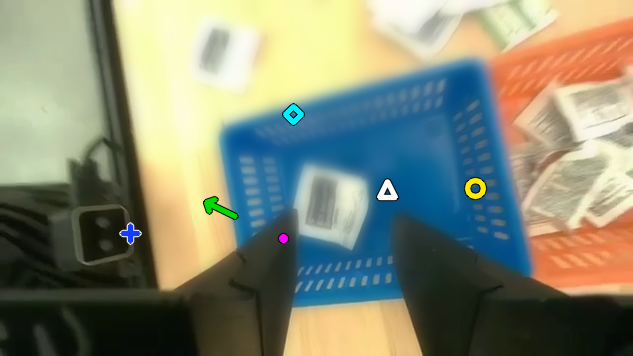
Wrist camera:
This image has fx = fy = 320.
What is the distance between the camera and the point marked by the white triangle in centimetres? Roughly 22.2cm
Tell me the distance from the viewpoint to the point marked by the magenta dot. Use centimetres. Roughly 8.5cm
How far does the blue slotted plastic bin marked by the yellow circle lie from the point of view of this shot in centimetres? Roughly 19.0cm
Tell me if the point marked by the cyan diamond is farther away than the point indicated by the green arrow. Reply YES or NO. NO
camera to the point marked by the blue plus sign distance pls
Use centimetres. Roughly 26.7cm
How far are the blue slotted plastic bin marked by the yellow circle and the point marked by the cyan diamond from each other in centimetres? Roughly 11.6cm
